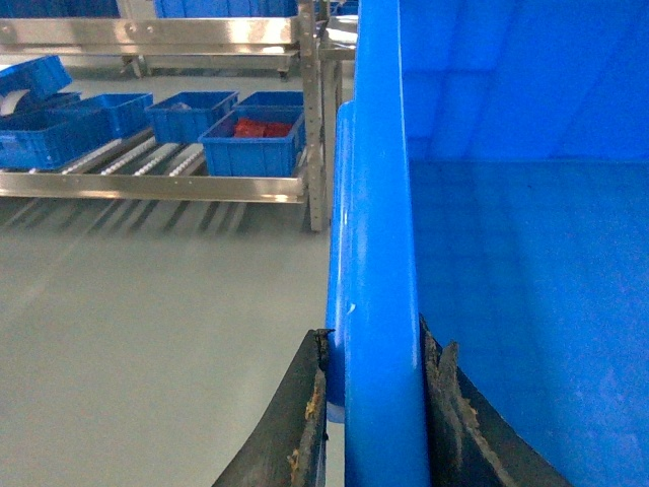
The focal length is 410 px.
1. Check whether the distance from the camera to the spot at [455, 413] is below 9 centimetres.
yep
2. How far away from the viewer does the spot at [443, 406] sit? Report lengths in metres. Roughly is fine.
The spot at [443, 406] sits 0.07 metres from the camera.
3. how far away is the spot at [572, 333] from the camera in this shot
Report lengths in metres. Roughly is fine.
The z-distance from the camera to the spot at [572, 333] is 0.25 metres.
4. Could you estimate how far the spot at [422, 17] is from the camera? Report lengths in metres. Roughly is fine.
From the lens, the spot at [422, 17] is about 0.21 metres away.
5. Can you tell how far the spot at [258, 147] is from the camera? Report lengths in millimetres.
The camera sees the spot at [258, 147] at a depth of 1416 millimetres.
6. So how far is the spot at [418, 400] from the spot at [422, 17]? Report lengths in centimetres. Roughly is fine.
The actual distance between the spot at [418, 400] and the spot at [422, 17] is close to 20 centimetres.
